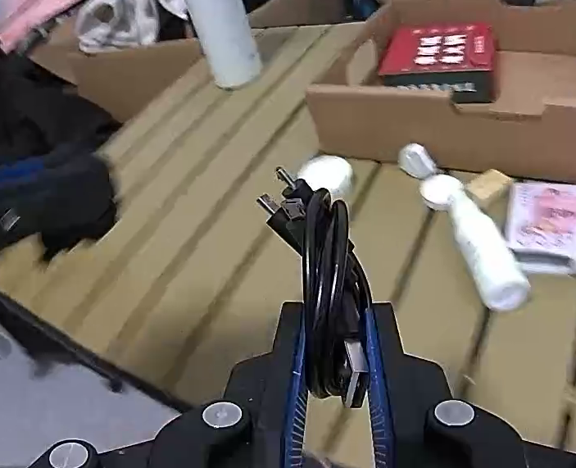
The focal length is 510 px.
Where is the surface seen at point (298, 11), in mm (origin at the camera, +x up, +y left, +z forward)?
(384, -13, 813)

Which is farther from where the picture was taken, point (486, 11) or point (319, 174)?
point (486, 11)

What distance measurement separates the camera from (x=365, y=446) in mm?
245

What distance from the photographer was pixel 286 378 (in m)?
0.091

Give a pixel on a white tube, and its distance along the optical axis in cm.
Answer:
(477, 243), 28.6 cm

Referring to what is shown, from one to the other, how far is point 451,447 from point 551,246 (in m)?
0.241

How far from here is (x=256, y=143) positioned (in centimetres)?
48.0

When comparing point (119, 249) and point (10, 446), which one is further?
point (10, 446)

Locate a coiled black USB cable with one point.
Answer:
(325, 263)

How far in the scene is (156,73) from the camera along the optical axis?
31.64 inches

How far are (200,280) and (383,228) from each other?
139 millimetres

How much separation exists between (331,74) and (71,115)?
0.591 m

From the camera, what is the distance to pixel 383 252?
0.337 meters

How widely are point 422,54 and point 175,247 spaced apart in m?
0.287

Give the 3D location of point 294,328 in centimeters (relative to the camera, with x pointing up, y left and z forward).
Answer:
(-2.0, -0.1, 10.6)

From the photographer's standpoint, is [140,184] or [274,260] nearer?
[274,260]

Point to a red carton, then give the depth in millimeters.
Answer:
(440, 54), 438 millimeters

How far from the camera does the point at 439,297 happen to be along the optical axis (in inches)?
11.72

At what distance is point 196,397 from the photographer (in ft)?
0.975

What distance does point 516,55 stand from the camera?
17.98 inches

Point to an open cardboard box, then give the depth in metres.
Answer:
(510,124), 0.311 metres

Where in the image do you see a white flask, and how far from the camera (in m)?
(215,9), 0.518 m
